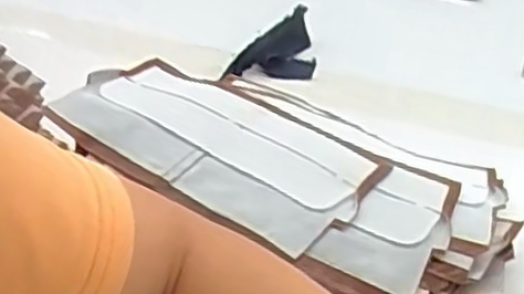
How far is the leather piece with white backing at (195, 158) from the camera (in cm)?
56.6
